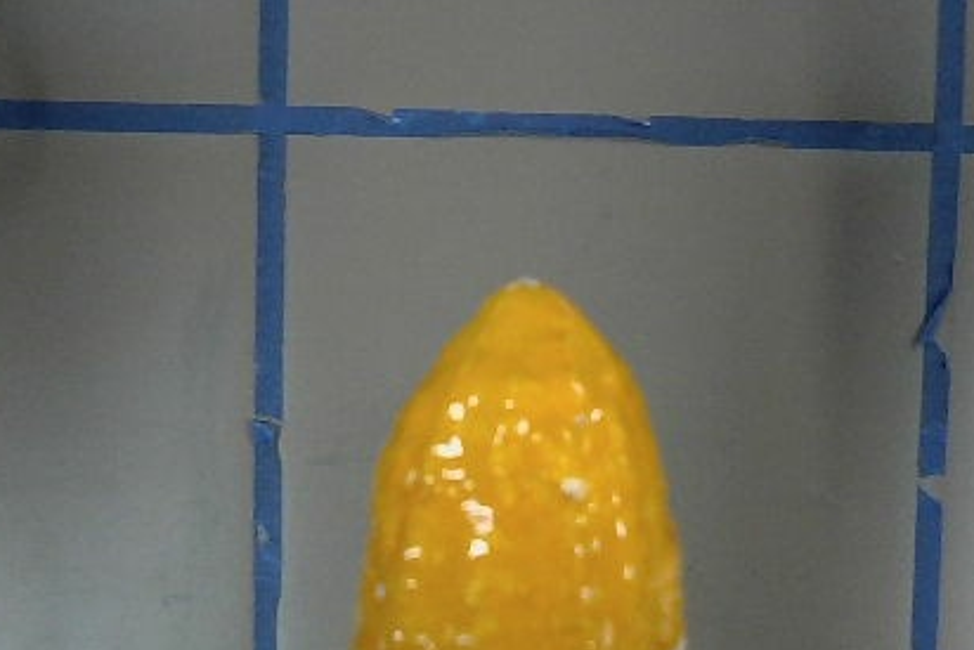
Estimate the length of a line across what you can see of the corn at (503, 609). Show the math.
Actual size ≈ 3.9 cm
Opposite edges: (360, 609), (682, 609)
Size in the image = 682 − 360 = 322 px
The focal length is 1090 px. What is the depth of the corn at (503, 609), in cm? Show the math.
Distance from the camera = focal length × actual size / size in the image = 1090 × 3.9 / 322 = 13.2 cm
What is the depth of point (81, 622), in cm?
38.6
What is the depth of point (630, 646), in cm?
12.4
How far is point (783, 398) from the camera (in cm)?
38.5
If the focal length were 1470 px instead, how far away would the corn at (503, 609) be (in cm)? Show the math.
Distance from the camera = focal length × actual size / size in the image = 1470 × 3.9 / 322 = 17.8 cm
